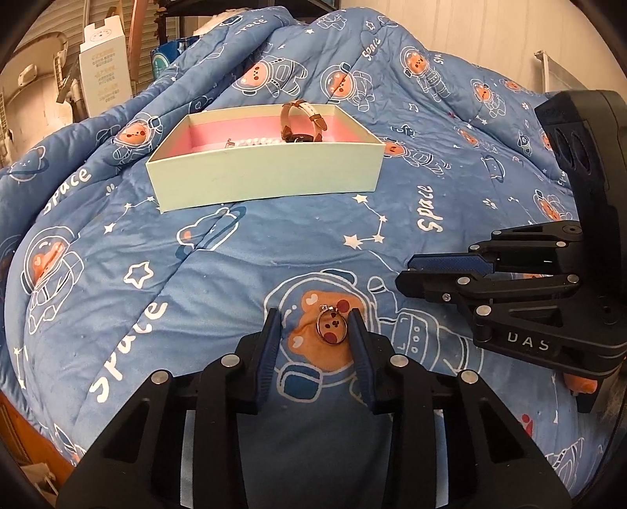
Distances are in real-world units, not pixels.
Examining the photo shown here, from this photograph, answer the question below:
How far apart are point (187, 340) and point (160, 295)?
0.126 ft

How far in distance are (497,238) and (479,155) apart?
0.286 metres

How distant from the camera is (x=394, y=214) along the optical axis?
0.194m

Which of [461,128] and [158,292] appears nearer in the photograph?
[158,292]

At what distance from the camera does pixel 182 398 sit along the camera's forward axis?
61mm

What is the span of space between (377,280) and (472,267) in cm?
6.2

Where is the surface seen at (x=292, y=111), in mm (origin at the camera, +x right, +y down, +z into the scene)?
(-26, -183, 274)

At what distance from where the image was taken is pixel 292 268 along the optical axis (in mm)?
146

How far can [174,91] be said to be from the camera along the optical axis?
0.241 meters

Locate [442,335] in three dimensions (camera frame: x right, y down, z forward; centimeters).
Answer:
(7.3, 4.7, 11.7)

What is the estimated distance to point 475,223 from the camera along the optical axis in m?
0.195

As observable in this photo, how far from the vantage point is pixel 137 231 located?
0.509ft

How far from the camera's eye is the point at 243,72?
342mm

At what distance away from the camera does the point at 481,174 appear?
0.274 metres

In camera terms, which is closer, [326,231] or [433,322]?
[433,322]

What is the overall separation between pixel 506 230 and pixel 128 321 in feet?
0.826

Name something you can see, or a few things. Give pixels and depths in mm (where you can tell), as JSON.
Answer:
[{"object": "white carton", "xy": [104, 66]}, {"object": "pale green box", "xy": [266, 176], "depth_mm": 184}, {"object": "thin ring", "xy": [331, 329]}]

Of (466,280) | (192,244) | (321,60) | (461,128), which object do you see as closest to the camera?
(466,280)
